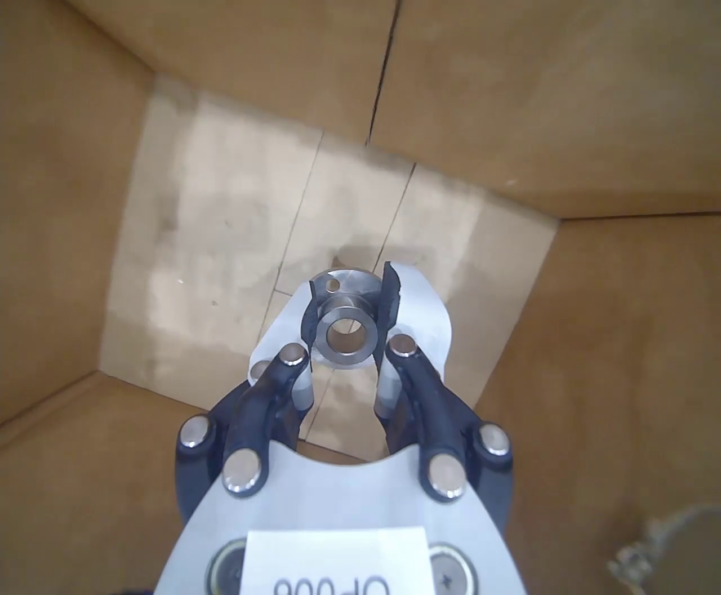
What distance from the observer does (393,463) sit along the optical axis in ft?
0.201

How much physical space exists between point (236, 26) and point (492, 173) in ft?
0.441

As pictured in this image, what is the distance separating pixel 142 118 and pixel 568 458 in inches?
12.36

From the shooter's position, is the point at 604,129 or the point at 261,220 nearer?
the point at 604,129

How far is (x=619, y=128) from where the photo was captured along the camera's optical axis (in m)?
0.073

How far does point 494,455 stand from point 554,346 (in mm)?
123

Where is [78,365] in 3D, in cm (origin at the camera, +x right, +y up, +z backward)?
(-19.2, -5.6, -18.2)

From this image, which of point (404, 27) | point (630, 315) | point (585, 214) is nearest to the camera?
point (404, 27)

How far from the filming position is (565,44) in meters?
0.055

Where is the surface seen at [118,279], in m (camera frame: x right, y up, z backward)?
(-0.166, 0.005, -0.190)

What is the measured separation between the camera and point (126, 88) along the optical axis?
14.9 cm

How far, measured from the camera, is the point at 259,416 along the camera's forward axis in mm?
70

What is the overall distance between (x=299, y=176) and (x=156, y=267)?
11.9cm

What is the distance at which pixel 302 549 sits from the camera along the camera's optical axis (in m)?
0.048

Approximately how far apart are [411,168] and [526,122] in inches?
3.60

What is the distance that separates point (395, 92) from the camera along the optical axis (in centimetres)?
10.1

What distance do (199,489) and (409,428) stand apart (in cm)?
5.4

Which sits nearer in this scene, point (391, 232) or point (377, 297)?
point (377, 297)

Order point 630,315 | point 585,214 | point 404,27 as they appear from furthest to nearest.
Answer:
point 585,214, point 630,315, point 404,27

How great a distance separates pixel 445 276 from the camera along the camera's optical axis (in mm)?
190

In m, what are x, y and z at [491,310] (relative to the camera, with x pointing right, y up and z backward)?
(0.103, -0.017, -0.194)

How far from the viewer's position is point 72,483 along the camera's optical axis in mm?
126
